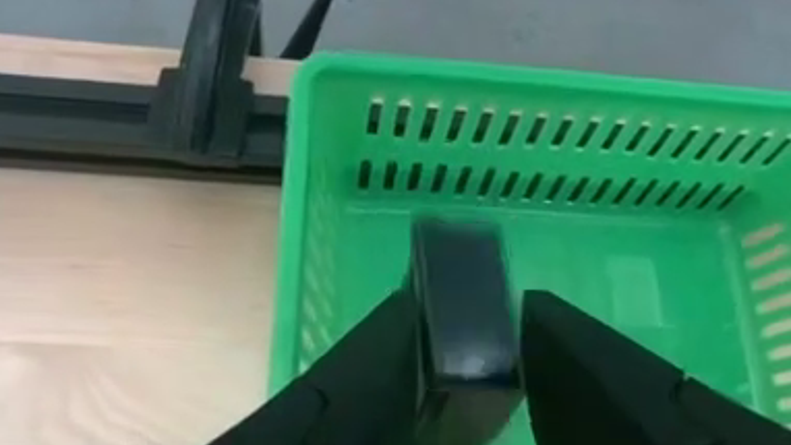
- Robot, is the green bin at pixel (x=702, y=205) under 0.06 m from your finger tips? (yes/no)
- no
